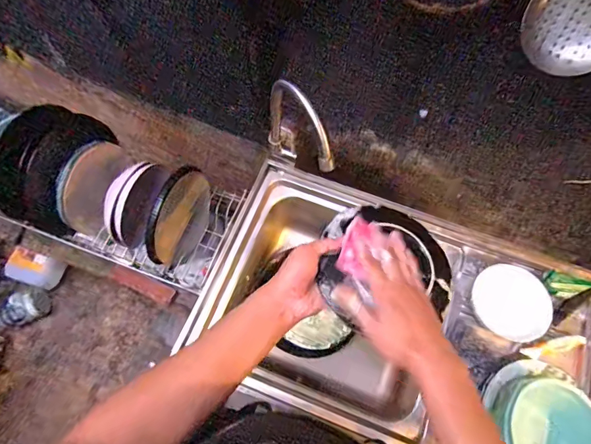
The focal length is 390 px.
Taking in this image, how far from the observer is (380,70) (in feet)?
2.778

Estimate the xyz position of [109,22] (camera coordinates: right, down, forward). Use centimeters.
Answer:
(-44.5, -47.7, 94.2)

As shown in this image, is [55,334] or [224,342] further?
[55,334]

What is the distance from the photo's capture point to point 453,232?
842 mm

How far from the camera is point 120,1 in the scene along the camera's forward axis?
91.2cm

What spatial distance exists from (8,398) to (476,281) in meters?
1.522

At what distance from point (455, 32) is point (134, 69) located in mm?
783

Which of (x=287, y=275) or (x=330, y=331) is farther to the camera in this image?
(x=330, y=331)

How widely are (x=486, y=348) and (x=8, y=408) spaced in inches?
58.62

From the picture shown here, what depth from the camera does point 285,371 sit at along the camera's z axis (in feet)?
3.026

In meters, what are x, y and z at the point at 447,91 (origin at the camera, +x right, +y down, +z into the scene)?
(0.309, -0.265, 0.803)

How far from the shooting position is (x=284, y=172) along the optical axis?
906 mm

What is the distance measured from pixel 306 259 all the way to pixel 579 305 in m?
0.638

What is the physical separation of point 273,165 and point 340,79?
0.808ft

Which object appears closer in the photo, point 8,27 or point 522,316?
point 522,316

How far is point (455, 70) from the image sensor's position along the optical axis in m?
0.781

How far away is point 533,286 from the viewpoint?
767mm

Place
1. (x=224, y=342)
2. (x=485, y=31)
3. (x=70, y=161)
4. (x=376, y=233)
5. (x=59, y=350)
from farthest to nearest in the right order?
(x=59, y=350), (x=70, y=161), (x=485, y=31), (x=376, y=233), (x=224, y=342)

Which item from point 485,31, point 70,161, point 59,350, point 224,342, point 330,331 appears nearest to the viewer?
point 224,342

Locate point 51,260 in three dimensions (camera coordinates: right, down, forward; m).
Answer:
(-0.905, 0.142, 1.456)

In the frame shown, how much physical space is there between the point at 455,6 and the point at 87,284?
4.886ft

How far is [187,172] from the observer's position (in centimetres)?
81.6

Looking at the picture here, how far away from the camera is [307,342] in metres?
0.900
